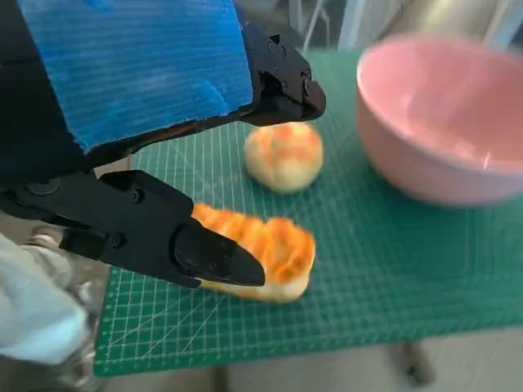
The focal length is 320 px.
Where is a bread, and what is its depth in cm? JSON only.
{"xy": [283, 153], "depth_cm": 29.4}
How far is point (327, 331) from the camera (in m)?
0.238
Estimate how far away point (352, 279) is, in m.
0.266
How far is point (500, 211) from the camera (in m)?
0.320
